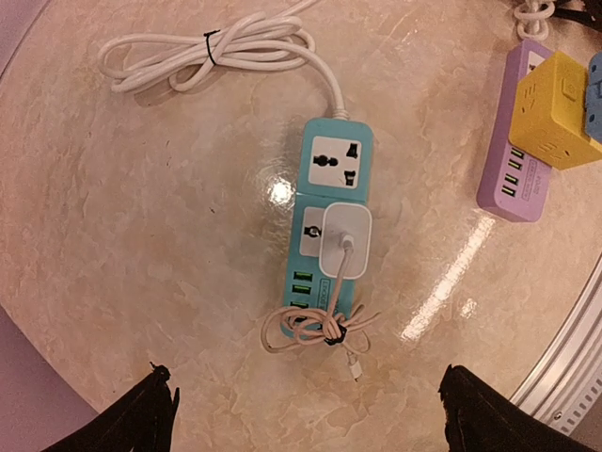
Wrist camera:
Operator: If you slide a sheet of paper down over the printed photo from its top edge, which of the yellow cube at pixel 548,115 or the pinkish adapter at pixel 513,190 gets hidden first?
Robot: the yellow cube
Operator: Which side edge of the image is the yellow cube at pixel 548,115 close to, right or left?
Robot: right
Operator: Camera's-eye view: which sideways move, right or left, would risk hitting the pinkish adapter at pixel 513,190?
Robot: right
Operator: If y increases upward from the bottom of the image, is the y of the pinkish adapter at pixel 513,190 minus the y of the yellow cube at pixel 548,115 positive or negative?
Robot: negative
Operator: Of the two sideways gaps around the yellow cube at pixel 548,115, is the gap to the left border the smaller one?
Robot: no
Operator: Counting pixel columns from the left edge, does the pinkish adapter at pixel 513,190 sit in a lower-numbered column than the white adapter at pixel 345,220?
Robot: no
